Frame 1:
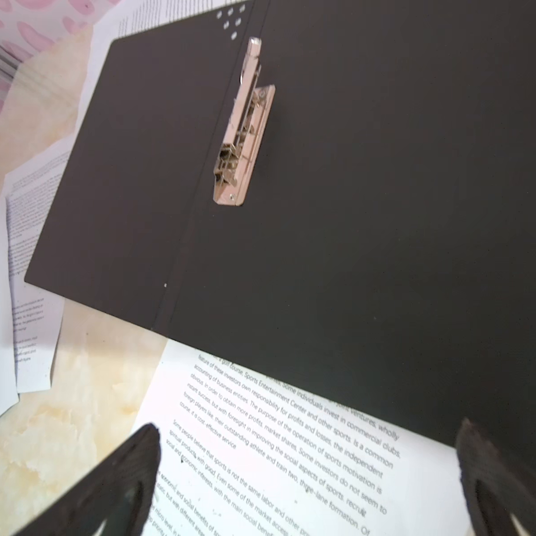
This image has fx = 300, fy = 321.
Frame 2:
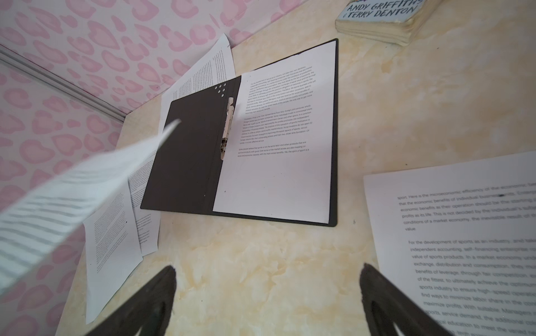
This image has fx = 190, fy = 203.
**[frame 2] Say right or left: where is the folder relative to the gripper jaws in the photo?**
left

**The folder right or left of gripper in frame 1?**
right

